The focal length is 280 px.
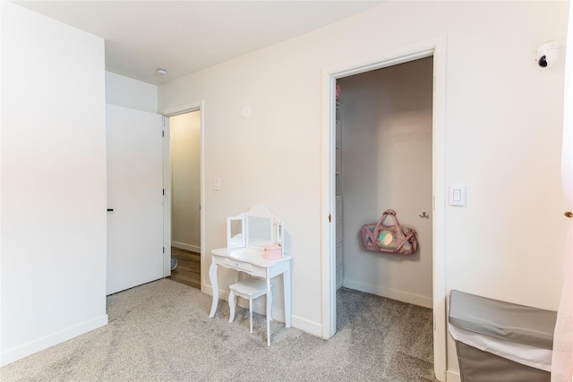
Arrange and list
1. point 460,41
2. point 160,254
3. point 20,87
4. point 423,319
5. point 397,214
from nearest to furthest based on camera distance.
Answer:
point 460,41 < point 20,87 < point 423,319 < point 397,214 < point 160,254

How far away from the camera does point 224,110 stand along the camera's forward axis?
9.22 feet

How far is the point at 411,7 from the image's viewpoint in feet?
5.79

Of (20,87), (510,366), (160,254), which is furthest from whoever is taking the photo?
(160,254)

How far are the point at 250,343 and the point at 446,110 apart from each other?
82.3 inches

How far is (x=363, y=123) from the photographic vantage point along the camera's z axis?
10.1 ft

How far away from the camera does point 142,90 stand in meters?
3.37

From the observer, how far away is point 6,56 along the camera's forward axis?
1889 mm

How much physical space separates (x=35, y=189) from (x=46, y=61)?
96 centimetres

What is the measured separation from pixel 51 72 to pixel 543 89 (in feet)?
10.5

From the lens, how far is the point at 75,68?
2.21 m

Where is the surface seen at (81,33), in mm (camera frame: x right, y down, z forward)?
(-1667, -1278, 2234)

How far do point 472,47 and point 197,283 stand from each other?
11.2ft

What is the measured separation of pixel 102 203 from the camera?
238 cm

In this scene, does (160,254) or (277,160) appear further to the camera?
(160,254)

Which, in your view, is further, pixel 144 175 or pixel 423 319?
pixel 144 175

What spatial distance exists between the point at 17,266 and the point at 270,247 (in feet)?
5.87

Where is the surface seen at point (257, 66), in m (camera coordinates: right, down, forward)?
(-0.27, -1.15, 2.54)

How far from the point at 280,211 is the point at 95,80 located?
1.92 meters

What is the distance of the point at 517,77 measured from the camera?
1.46 m

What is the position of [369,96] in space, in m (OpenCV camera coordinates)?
(0.91, -1.04, 3.02)

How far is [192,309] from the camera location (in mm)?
2646

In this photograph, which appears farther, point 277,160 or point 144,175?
point 144,175
